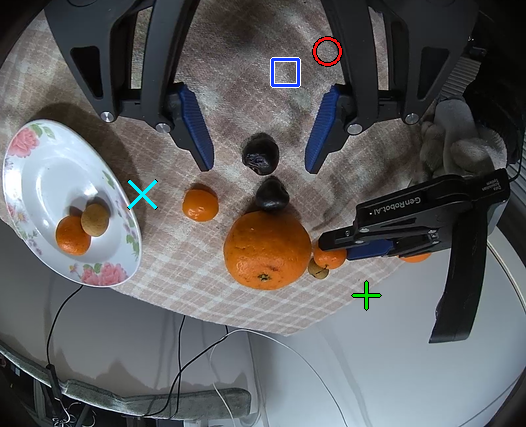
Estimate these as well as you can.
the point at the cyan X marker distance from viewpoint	0.15 meters.
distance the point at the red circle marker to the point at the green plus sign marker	0.41 meters.
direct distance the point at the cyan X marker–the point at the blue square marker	0.14 meters.
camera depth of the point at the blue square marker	0.11 meters.
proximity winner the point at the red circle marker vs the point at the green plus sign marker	The point at the red circle marker.
